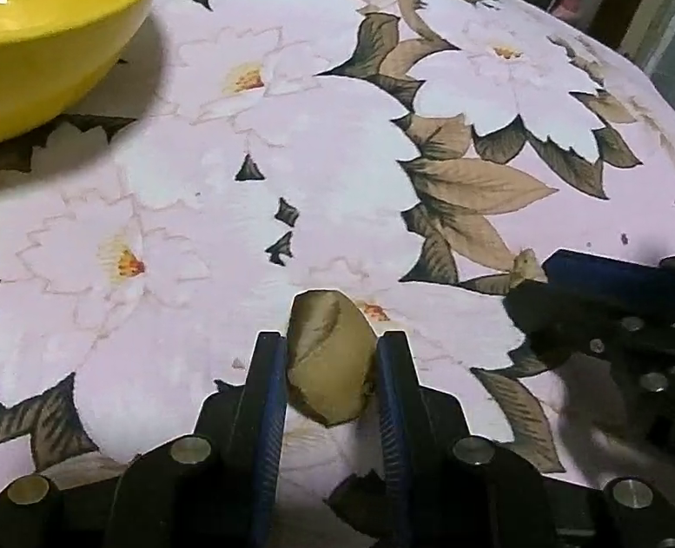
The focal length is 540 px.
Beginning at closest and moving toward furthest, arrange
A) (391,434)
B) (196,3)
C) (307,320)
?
(391,434) → (307,320) → (196,3)

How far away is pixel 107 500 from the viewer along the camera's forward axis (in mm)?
75

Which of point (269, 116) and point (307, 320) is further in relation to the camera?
point (269, 116)

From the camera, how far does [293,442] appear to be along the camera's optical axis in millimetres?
124

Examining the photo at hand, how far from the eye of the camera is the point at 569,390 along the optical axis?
15.9cm

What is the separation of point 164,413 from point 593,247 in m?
0.169

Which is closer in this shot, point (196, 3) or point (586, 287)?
point (586, 287)

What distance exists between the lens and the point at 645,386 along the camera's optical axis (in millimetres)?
111

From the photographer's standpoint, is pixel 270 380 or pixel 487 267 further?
pixel 487 267

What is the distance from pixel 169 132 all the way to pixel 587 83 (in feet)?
0.656

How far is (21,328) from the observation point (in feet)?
0.384

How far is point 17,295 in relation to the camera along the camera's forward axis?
0.397 ft

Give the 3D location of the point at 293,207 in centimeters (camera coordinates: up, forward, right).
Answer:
(2.2, 17.2, -1.4)

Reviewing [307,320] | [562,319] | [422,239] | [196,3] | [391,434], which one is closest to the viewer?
[391,434]

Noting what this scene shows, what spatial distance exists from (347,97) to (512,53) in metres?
0.092

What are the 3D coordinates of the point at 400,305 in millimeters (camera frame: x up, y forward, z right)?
(-10, 164, 20)

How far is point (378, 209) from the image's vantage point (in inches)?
7.11

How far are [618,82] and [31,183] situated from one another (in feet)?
0.946

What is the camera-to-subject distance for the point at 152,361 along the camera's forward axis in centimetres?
12.6

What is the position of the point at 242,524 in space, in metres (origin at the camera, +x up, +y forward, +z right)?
(-0.037, 0.072, -0.013)

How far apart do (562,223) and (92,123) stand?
0.179 meters

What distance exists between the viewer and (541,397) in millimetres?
155

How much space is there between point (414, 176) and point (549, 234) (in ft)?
0.191
